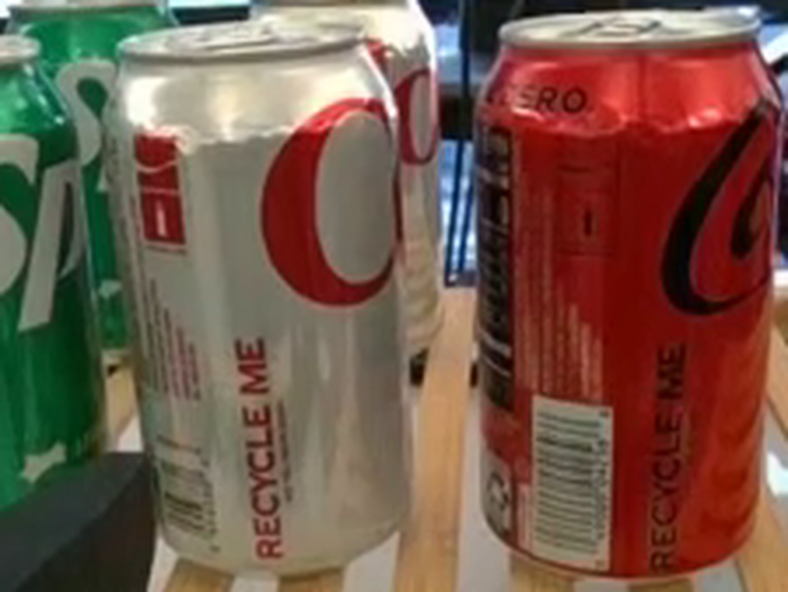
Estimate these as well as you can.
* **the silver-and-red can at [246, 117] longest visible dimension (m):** 0.12
